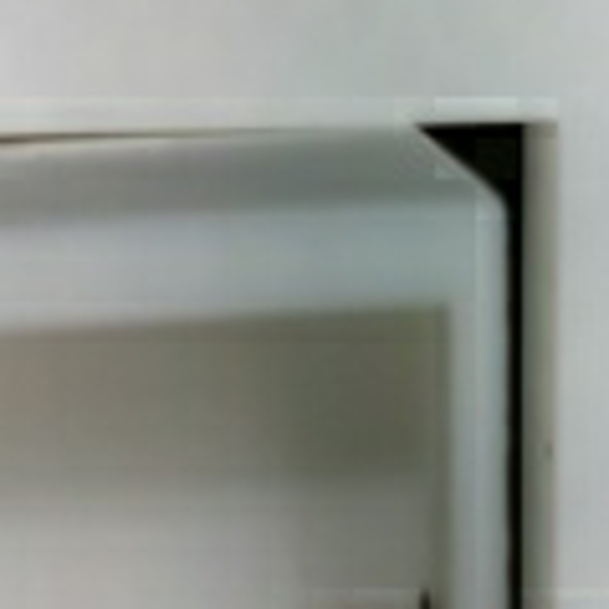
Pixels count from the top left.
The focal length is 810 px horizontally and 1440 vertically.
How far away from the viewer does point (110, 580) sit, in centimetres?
11.6 centimetres.
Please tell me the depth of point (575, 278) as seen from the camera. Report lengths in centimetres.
15.2 centimetres.
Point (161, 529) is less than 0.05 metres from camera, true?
No.
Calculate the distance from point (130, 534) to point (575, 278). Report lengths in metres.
0.087 metres.
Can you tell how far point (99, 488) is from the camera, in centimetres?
11.5 centimetres.
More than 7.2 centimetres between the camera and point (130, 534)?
Yes.
